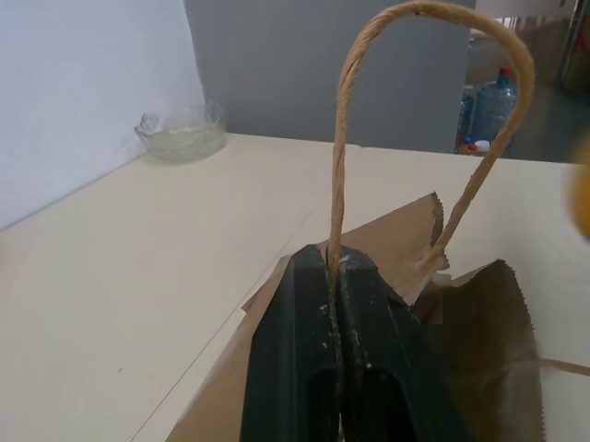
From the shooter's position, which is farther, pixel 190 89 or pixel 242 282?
pixel 190 89

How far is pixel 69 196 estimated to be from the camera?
61.7 centimetres

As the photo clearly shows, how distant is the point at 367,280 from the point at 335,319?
12 millimetres

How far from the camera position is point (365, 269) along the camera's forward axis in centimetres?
7.8

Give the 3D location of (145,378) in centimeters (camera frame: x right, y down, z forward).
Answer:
(-12.2, 12.4, 29.2)

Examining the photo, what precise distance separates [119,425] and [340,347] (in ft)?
0.879

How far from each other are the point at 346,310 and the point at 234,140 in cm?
71.3

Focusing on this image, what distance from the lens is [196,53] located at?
0.824 meters

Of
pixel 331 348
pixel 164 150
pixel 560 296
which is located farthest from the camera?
pixel 164 150

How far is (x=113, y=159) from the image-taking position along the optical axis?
688mm

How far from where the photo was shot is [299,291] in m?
0.070

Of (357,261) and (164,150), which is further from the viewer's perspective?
(164,150)

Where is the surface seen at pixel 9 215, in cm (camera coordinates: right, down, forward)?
(-44.2, -1.5, 55.6)

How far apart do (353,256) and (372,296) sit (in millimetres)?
15

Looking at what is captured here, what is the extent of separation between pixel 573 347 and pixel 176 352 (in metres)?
0.310

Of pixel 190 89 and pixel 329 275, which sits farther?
pixel 190 89

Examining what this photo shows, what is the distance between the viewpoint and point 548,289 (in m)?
0.317

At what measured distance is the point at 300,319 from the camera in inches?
2.52

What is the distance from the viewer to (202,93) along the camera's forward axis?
2.857 feet

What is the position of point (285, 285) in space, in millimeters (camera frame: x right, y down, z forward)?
(-2, 13, 75)

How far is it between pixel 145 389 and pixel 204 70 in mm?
749

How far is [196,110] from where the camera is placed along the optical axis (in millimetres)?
817

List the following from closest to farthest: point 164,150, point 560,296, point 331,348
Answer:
point 331,348 → point 560,296 → point 164,150
